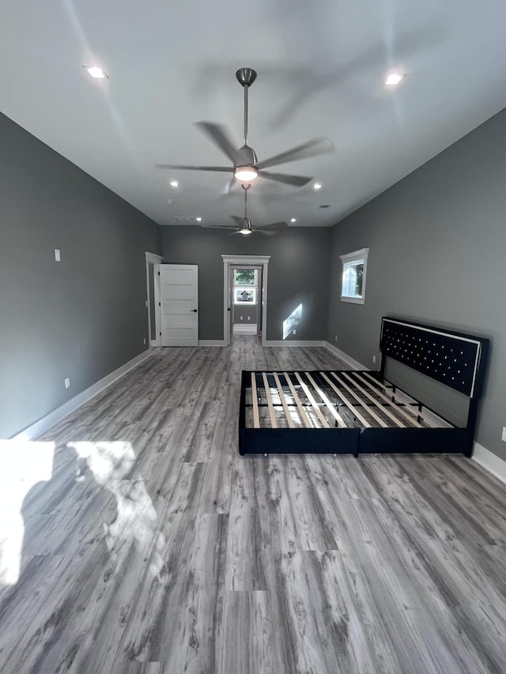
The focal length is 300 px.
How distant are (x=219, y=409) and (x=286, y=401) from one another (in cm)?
81

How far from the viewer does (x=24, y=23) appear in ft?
5.37

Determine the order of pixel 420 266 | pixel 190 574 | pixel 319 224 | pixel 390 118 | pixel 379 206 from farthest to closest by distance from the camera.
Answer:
pixel 319 224
pixel 379 206
pixel 420 266
pixel 390 118
pixel 190 574

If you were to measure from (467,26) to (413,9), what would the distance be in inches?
13.9

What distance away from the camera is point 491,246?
246 cm

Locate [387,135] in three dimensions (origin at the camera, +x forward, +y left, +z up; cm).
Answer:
(277, -124, 187)

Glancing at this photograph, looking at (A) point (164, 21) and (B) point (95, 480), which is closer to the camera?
(A) point (164, 21)

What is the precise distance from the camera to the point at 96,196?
3.99 meters

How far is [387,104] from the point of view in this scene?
2.30m

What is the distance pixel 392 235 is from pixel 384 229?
0.30 m

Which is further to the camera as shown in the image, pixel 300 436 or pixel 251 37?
pixel 300 436

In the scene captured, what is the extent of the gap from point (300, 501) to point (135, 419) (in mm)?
2037

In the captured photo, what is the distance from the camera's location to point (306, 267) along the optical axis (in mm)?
7262

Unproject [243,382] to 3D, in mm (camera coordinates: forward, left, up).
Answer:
(3783, 125, -571)

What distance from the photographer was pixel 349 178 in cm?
388

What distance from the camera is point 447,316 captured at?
118 inches

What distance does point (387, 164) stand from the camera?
3445 millimetres

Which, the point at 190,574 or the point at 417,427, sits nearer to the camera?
the point at 190,574

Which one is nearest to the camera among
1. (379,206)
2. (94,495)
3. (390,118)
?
(94,495)

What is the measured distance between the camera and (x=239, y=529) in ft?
5.91

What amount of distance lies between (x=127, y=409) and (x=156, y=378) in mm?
1270

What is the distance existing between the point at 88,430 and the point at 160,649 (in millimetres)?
2235

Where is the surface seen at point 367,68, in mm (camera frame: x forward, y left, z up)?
(1926, -737, 1735)
